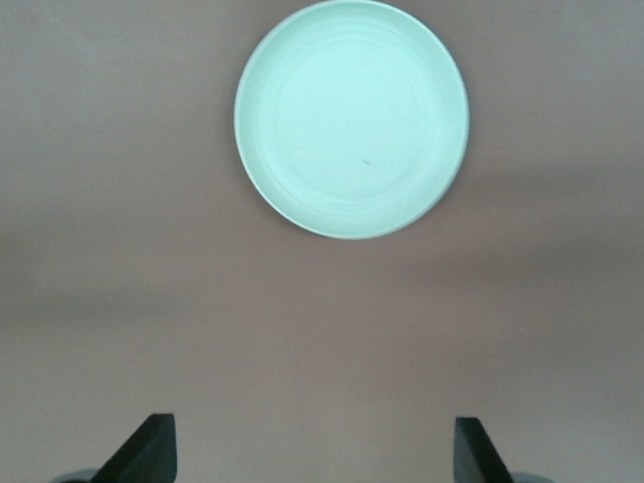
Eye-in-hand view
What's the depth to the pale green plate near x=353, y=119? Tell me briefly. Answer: Approximately 48.1 cm.
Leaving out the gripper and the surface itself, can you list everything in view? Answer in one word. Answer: Plate
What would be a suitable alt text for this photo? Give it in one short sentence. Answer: A round, pale mint-green plate sits on a plain greyish-brown surface, with two dark gripper fingers at the bottom edge.
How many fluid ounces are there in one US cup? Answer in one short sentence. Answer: There are 8 US fluid ounces in one US cup.
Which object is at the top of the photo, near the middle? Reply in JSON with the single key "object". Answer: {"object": "plate"}
